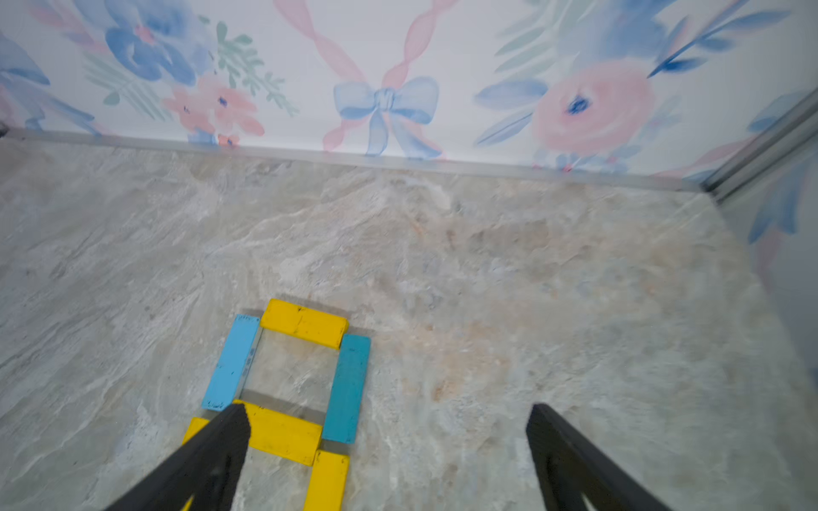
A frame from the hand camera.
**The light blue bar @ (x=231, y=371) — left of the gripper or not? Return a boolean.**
true

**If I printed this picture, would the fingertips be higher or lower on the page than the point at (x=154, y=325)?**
lower

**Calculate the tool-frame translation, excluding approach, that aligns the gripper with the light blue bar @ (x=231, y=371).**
left by 16.1 centimetres, down by 13.5 centimetres

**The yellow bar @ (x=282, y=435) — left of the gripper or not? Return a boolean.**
true

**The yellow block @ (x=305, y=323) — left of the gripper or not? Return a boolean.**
true

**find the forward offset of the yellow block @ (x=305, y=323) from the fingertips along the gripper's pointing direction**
18.1 centimetres

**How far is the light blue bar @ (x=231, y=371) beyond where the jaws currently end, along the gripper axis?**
14.3 centimetres

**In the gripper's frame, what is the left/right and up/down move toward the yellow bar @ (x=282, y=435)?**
left by 10.0 centimetres, down by 16.2 centimetres

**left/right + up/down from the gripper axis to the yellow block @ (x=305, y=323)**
left by 9.5 centimetres, down by 10.9 centimetres

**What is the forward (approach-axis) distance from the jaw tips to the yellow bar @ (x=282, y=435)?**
10.0 centimetres

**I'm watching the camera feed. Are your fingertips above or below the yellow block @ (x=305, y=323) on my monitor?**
below

